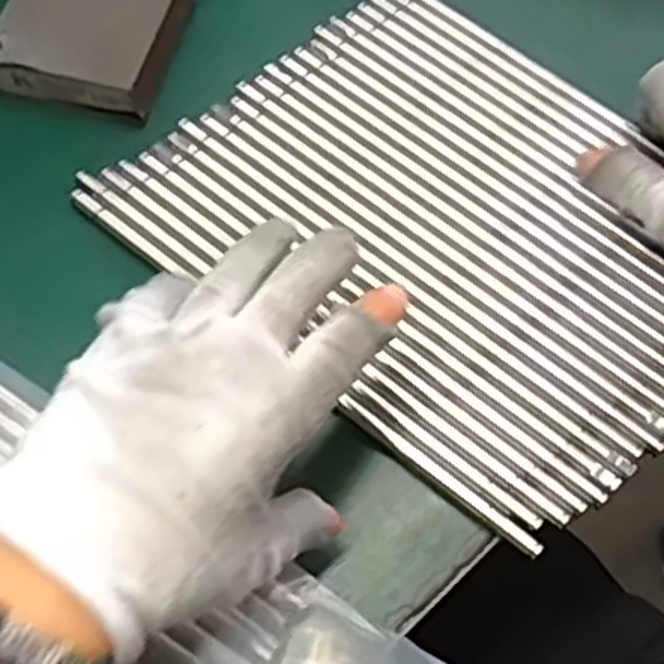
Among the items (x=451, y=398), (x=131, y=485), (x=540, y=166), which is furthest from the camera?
(x=540, y=166)

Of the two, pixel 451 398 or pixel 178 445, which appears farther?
pixel 451 398

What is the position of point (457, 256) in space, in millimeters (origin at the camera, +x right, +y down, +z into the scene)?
(54, -32, 389)

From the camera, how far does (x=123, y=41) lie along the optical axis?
1.346 ft

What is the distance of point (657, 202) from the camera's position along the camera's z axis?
0.361 m

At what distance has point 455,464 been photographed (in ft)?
1.136

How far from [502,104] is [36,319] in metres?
0.225

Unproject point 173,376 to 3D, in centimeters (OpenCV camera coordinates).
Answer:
(-4.7, 1.4, 27.6)

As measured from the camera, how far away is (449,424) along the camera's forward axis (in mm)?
354

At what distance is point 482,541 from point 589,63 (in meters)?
0.251

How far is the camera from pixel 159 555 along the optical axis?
0.815 ft

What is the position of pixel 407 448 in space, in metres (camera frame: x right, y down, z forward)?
(0.030, 0.046, 0.350)

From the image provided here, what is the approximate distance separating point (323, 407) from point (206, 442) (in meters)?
0.040

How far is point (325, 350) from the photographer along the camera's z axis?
0.950ft

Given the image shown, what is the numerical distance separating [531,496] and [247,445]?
0.128 m

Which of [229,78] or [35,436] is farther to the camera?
[229,78]

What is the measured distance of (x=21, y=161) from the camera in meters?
0.411

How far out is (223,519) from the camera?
0.861 feet

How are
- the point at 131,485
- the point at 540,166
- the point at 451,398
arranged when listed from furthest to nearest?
1. the point at 540,166
2. the point at 451,398
3. the point at 131,485

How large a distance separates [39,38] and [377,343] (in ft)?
0.731

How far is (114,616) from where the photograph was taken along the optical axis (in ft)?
0.780

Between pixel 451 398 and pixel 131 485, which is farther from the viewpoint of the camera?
pixel 451 398

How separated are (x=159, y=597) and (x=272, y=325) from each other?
3.64 inches
